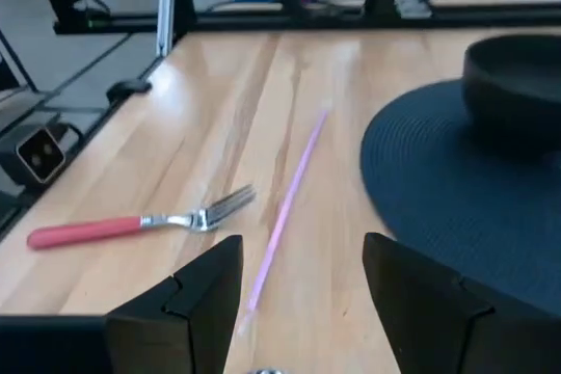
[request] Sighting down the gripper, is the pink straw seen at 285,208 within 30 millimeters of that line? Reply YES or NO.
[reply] NO
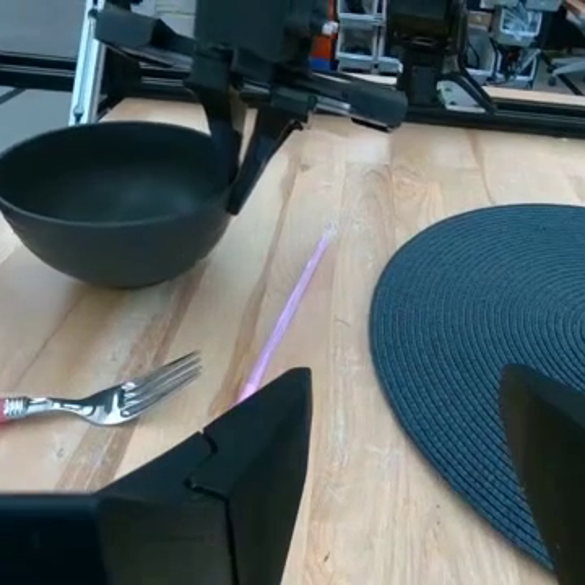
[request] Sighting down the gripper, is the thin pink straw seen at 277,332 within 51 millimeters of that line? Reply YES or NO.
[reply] NO
